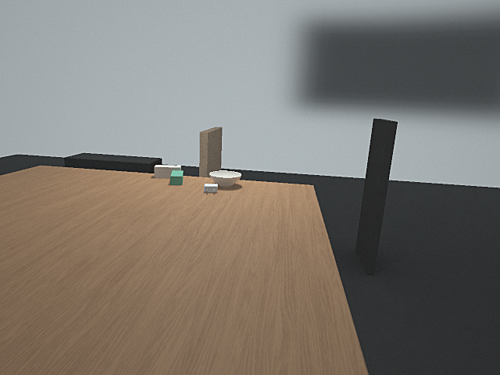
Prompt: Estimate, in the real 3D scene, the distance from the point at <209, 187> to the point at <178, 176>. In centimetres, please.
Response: 12.5 cm.

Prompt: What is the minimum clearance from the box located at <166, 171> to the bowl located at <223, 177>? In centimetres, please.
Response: 11.6 cm.

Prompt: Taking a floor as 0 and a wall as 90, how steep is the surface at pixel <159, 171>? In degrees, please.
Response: 88 degrees.

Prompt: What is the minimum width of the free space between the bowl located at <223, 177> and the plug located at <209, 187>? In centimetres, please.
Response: 2.2 cm.

